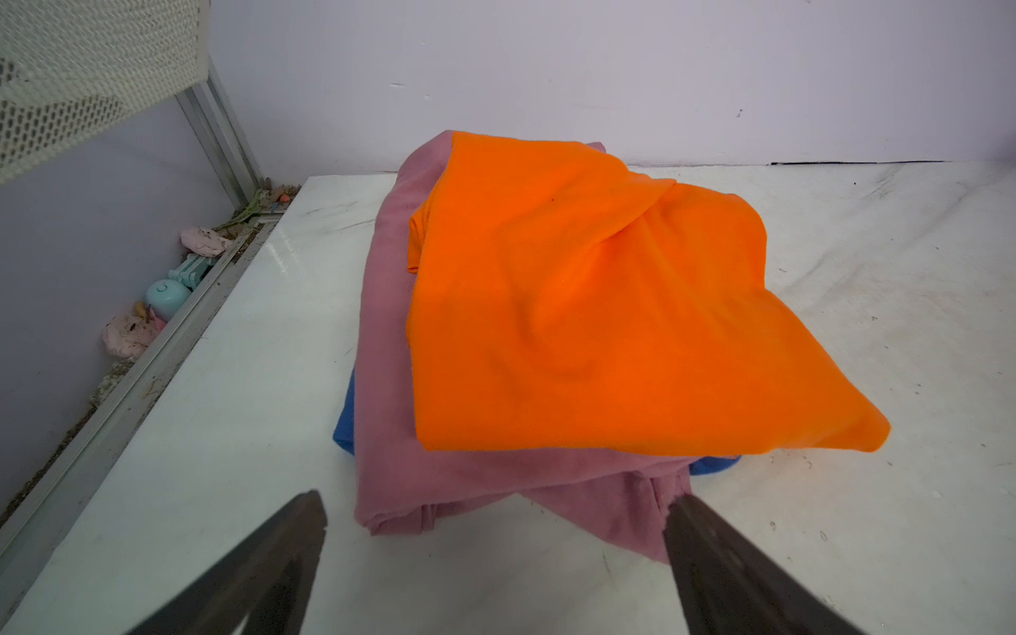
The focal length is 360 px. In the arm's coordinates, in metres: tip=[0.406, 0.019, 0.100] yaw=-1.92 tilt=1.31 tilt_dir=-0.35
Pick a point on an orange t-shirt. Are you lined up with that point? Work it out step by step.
Orange t-shirt: pixel (598, 327)
Spot straight below the gripper: (504, 595)
Gap right in the image ≈ 0.038 m
Gap up in the image ≈ 0.062 m
Image right, in the arm's axes = (cos(yaw), sin(yaw)) = (cos(-1.92), sin(-1.92)) = (-0.342, -0.940)
Image up, in the arm's axes = (-sin(yaw), cos(yaw)) = (0.940, -0.342)
Move = gap right × image right + gap up × image up = 0.038 × (-0.342, -0.940) + 0.062 × (0.940, -0.342) = (0.045, -0.057) m
Goal = tip + move = (0.406, 0.019) + (0.045, -0.057) = (0.451, -0.038) m
Length of the move = √(0.045² + (-0.057)²) = 0.073 m
Lined up (within 0.02 m)? 0.073 ≥ 0.02, so no
